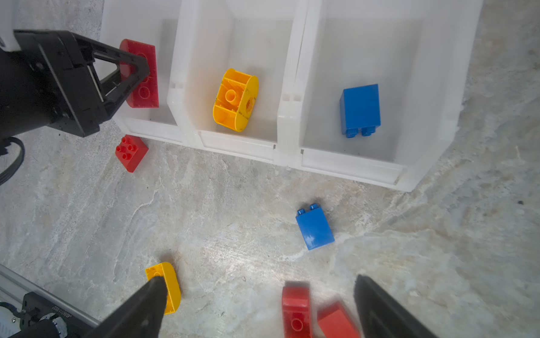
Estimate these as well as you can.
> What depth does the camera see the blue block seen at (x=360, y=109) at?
Close to 20.5 centimetres.
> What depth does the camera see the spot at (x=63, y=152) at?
Close to 35.9 centimetres.
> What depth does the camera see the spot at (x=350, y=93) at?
Close to 20.7 centimetres.
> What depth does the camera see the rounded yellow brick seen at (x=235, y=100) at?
Close to 22.9 centimetres.
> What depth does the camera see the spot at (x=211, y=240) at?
Close to 28.1 centimetres.
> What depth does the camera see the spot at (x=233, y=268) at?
Close to 27.2 centimetres.
